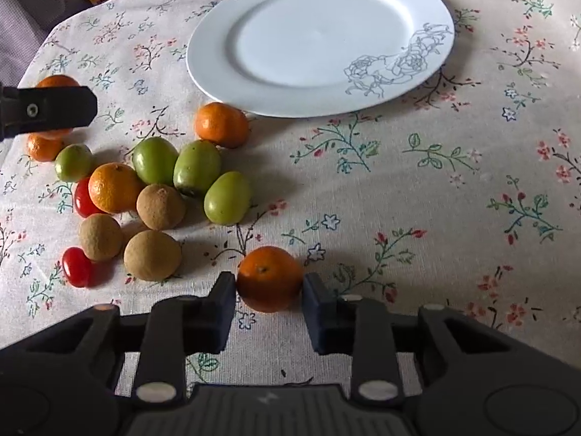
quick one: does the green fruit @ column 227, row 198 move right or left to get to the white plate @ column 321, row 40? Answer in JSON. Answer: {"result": "right"}
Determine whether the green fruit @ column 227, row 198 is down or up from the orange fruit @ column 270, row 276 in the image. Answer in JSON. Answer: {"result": "up"}
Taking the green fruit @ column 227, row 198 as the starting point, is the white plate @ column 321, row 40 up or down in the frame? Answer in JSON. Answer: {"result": "up"}
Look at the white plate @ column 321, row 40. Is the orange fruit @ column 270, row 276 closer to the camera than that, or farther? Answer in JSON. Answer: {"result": "closer"}
